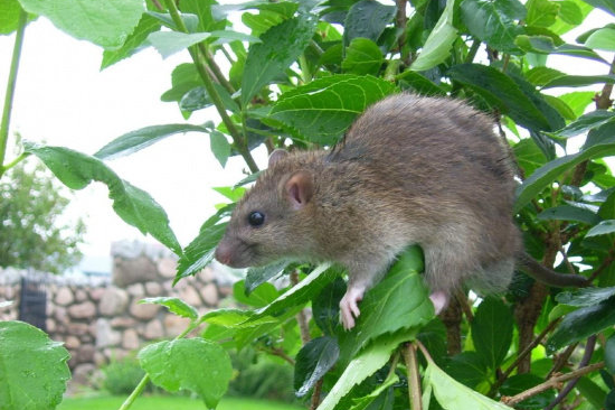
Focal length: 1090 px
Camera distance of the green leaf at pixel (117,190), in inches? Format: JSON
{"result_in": 18}
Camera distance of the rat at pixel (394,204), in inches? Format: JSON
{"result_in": 25}
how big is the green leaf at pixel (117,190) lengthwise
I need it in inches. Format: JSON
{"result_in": 3}
